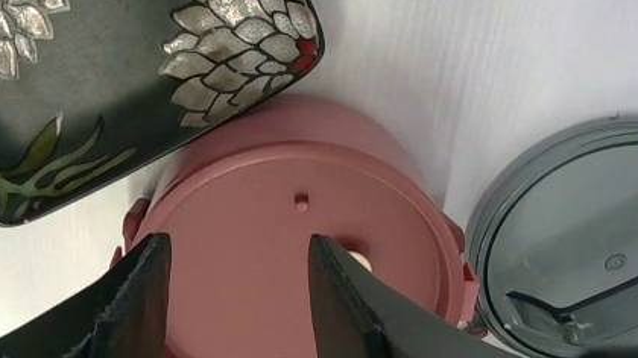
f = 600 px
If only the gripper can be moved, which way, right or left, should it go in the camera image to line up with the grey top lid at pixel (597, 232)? Right.
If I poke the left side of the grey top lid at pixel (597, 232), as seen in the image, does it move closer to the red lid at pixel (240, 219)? No.
